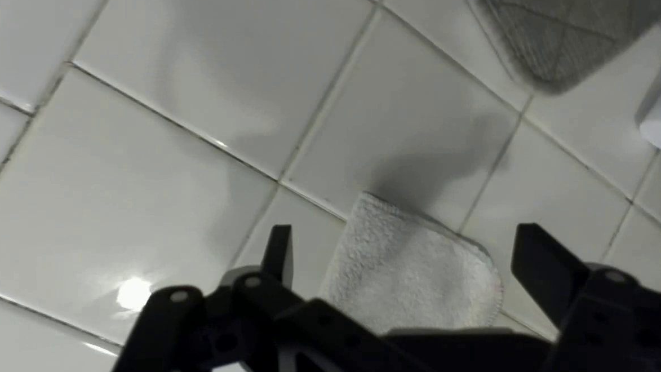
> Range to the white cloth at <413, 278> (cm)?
24.7
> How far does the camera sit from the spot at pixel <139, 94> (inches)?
7.8
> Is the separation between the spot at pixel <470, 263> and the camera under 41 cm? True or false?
True.
